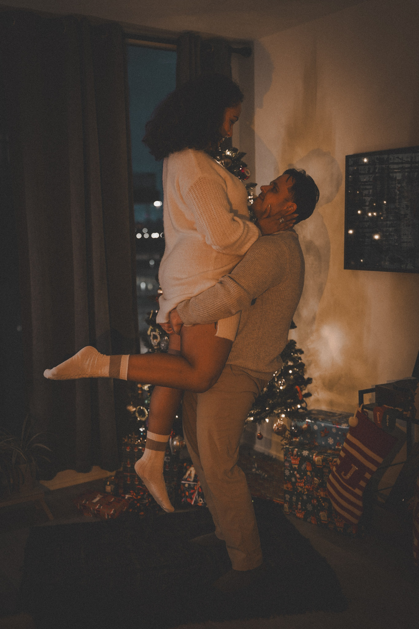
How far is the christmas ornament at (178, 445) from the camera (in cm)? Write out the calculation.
Opposite edges: (173, 437), (179, 451)
Real span: about 7.7 cm
Span in pixels = sqrt((179 - 173)^2 + (451 - 437)^2) = 15 px
Focal length: about 720 px
Depth = focal length * real span / span in pixels = 720 * 7.7 / 15 = 369.6 cm
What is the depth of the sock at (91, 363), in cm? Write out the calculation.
Opposite edges: (44, 371), (127, 372)
Real span: about 32.8 cm
Span in pixels = sqrt((127 - 44)^2 + (372 - 371)^2) = 83 px
Depth = focal length * real span / span in pixels = 720 * 32.8 / 83 = 284.5 cm
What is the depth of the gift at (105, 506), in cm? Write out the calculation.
Opposite edges: (73, 500), (125, 509)
Real span: about 26.2 cm
Span in pixels = sqrt((125 - 73)^2 + (509 - 500)^2) = 53 px
Depth = focal length * real span / span in pixels = 720 * 26.2 / 53 = 355.9 cm
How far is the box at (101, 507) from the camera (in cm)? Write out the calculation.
Opposite edges: (74, 500), (125, 509)
Real span: about 26.1 cm
Span in pixels = sqrt((125 - 74)^2 + (509 - 500)^2) = 52 px
Depth = focal length * real span / span in pixels = 720 * 26.1 / 52 = 361.4 cm
